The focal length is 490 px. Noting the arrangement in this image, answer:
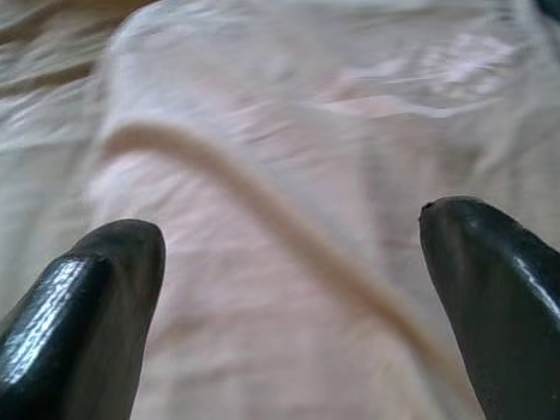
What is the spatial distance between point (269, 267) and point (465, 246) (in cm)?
14.0

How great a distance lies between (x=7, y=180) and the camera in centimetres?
42.7

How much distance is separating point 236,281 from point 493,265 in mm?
155

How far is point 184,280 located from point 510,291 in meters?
0.174

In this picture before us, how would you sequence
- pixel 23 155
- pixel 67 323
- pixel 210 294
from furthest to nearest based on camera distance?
1. pixel 23 155
2. pixel 210 294
3. pixel 67 323

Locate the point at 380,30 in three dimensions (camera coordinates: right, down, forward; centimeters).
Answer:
(10.0, -17.8, 47.1)

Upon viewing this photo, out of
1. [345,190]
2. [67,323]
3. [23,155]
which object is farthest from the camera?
[23,155]

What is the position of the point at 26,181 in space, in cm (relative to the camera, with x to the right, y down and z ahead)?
(-22.1, -2.5, 42.5)

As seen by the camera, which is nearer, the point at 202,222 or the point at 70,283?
the point at 70,283

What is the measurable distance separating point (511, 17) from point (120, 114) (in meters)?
0.367

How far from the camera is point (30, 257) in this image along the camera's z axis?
0.377m

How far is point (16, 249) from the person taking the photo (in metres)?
0.382

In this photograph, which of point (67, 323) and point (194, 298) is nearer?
point (67, 323)

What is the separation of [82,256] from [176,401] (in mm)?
138

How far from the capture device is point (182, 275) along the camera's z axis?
22.6 cm

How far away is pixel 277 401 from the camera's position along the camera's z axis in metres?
0.185

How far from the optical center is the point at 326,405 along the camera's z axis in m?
0.182

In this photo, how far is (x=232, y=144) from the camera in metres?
0.270

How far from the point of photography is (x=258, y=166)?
257 millimetres

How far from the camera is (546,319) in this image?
0.207 feet

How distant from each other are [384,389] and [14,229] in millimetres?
332

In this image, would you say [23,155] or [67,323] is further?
[23,155]

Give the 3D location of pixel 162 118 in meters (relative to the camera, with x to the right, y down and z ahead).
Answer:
(-0.072, -0.056, 0.295)
